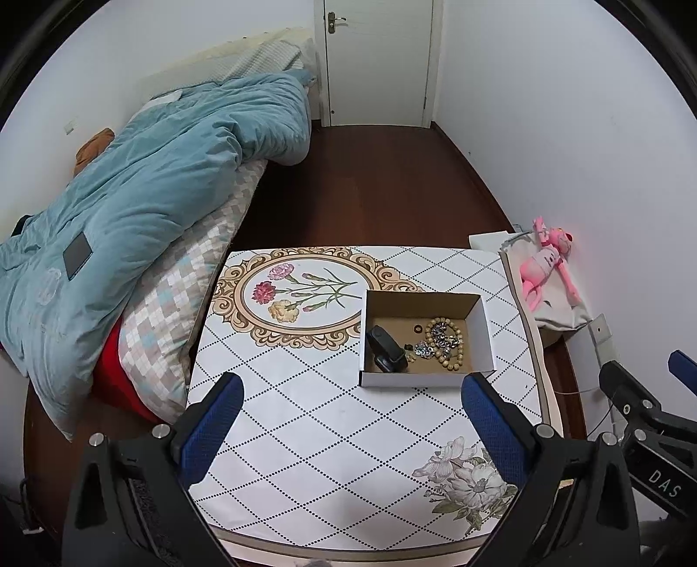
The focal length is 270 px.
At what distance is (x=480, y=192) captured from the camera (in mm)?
1354

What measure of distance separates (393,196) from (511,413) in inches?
54.43

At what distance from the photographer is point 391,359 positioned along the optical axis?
34.1 centimetres

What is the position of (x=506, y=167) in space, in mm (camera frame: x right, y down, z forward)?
(761, -627, 1033)

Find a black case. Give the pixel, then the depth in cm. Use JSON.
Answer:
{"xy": [384, 347], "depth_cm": 34.4}

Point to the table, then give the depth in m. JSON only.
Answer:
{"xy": [331, 436], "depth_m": 0.327}

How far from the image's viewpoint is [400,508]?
0.266 m

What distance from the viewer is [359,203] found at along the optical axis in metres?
1.294

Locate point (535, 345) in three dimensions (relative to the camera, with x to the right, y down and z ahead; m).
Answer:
(0.337, 0.089, 0.399)

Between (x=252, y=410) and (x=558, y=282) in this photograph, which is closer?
(x=252, y=410)

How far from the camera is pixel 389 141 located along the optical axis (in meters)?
1.734

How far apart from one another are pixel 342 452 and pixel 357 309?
0.227 metres

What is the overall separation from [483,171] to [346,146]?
949 mm

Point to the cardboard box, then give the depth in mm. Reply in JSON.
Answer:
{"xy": [414, 379], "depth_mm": 324}

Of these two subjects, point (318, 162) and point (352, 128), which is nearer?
point (318, 162)

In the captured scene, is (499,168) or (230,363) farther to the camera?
(499,168)

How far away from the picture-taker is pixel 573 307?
0.685 meters

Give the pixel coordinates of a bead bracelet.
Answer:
[451, 343]

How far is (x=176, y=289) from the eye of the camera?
436 millimetres

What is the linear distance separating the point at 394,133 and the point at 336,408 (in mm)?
2120

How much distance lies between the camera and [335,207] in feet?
4.174
